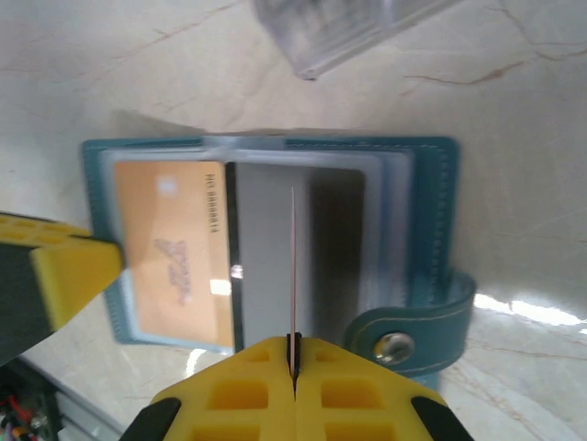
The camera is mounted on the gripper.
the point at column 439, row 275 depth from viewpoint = 11.5 centimeters
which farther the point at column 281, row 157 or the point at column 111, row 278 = The point at column 111, row 278
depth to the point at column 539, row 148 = 9.6 centimeters
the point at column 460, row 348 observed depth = 11.3 centimeters
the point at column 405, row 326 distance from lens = 10.3 centimeters
